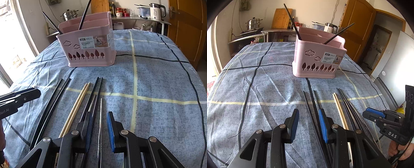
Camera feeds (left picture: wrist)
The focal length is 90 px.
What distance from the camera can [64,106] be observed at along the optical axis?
7.01 inches

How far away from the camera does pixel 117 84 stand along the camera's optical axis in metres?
0.196

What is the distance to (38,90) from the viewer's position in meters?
0.154

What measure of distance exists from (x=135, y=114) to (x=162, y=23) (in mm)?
1266

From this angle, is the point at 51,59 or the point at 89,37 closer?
the point at 89,37

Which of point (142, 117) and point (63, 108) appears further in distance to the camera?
point (63, 108)

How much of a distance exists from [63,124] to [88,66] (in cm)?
17.3

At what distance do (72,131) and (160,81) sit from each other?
0.197 m

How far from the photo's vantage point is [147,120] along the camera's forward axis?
132mm

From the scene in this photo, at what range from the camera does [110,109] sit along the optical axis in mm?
158

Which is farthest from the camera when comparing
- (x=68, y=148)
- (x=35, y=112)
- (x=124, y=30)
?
(x=124, y=30)

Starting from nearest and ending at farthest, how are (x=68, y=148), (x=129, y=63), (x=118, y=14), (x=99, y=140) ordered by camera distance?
1. (x=68, y=148)
2. (x=99, y=140)
3. (x=129, y=63)
4. (x=118, y=14)

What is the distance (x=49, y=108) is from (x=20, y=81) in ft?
0.948

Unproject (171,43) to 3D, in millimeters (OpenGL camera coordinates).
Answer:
(331, 203, -336)

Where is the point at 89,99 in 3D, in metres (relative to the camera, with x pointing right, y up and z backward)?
(-0.028, -0.030, -0.179)

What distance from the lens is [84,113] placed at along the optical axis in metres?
0.159

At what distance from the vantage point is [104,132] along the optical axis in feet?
0.429

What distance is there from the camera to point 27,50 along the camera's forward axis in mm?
1145

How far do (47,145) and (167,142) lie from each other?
15.8 centimetres

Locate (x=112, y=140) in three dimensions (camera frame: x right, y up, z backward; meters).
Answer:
(0.008, -0.049, -0.071)

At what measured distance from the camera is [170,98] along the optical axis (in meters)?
0.149

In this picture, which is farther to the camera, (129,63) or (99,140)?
(129,63)

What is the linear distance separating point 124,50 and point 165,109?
0.228 meters
